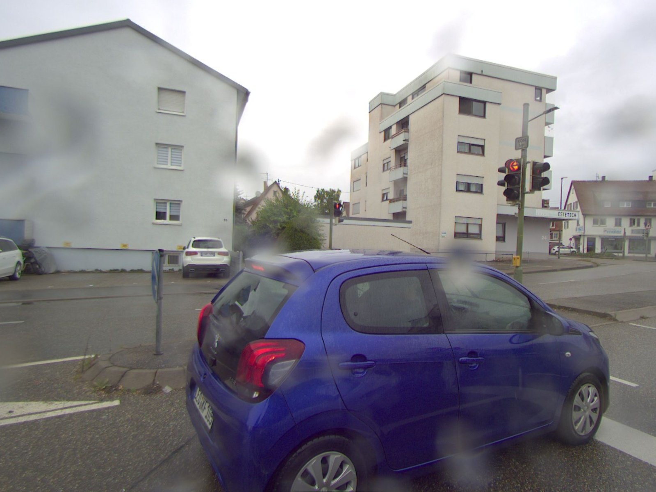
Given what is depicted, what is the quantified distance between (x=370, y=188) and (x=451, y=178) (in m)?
12.2

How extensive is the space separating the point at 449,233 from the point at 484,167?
5735mm

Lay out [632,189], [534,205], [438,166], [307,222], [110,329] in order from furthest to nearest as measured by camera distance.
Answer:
[632,189]
[534,205]
[438,166]
[110,329]
[307,222]

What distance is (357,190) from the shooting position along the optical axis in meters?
49.4

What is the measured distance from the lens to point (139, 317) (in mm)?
19641

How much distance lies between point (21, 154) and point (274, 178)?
156 feet

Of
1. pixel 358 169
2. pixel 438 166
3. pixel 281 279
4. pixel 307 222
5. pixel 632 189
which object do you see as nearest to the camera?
pixel 281 279

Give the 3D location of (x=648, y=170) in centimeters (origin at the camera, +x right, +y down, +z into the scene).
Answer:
(6277, -1412, 7744)

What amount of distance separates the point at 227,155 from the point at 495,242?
22.8 m

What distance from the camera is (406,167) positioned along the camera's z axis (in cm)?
3378

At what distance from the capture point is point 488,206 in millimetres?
30542

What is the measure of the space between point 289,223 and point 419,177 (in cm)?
1777

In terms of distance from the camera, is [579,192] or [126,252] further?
[579,192]

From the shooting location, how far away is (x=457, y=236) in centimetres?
2976

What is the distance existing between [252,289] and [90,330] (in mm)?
19387

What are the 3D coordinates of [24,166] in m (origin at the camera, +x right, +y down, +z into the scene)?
(-12.98, -3.26, 17.65)

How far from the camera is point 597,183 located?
70214mm

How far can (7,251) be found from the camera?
13.9 m

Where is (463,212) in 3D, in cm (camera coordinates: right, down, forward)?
(1010, -237, 2989)

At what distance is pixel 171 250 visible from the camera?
20304 millimetres

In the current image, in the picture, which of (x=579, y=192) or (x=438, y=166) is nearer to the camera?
(x=438, y=166)

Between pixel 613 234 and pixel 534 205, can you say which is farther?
pixel 613 234

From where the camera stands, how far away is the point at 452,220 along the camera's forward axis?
29631 millimetres
